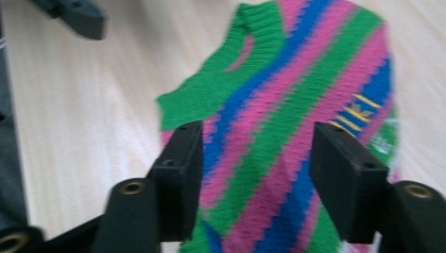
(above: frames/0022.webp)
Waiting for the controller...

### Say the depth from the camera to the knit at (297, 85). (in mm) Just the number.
156

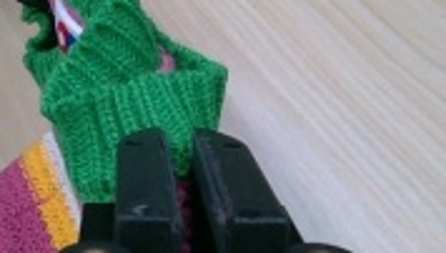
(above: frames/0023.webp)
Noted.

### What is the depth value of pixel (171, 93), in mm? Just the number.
109

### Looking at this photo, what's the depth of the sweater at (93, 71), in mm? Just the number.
121

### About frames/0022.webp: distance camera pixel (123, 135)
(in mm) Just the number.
177

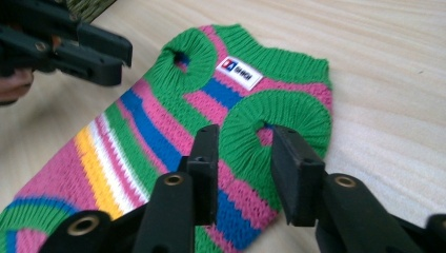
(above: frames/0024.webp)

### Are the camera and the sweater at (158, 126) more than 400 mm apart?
no

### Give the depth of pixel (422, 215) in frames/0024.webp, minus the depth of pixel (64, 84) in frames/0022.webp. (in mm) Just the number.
-96

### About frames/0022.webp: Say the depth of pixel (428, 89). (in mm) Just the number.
160

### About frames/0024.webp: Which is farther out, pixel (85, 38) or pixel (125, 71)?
pixel (125, 71)

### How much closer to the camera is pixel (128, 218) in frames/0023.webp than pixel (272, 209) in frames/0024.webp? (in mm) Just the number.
45

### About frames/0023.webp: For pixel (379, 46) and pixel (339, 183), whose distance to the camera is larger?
pixel (379, 46)

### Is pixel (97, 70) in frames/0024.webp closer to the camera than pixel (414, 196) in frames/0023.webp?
yes

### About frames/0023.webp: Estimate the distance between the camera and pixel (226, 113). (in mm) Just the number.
286

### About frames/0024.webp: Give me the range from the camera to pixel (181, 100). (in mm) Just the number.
171

